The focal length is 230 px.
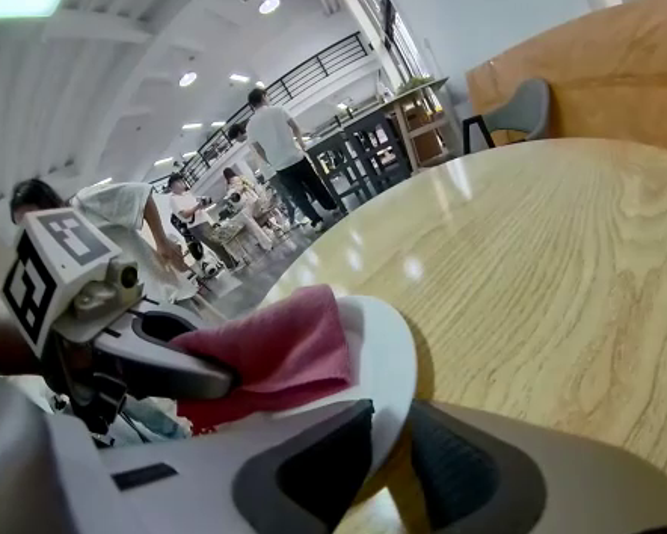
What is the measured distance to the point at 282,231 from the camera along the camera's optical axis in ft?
12.019

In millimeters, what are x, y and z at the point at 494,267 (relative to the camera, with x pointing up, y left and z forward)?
(1, -113, 134)

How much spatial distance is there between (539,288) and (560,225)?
7.3 cm

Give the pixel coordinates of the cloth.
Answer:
(275,347)

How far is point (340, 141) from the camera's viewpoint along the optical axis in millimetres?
2140

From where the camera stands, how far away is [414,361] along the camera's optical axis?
106mm

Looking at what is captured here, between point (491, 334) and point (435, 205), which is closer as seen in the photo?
point (491, 334)

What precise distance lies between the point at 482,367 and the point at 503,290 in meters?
0.056

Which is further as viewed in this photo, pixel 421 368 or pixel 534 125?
pixel 534 125

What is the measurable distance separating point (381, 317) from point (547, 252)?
5.00 inches

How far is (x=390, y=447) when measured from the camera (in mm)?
90

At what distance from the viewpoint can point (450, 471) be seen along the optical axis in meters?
0.055

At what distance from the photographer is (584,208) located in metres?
0.113

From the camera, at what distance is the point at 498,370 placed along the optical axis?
0.084m

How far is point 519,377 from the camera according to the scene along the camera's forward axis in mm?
74

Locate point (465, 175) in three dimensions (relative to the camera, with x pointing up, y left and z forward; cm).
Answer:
(14.1, -18.8, 28.7)

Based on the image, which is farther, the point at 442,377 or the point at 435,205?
the point at 435,205

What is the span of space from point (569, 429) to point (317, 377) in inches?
5.48
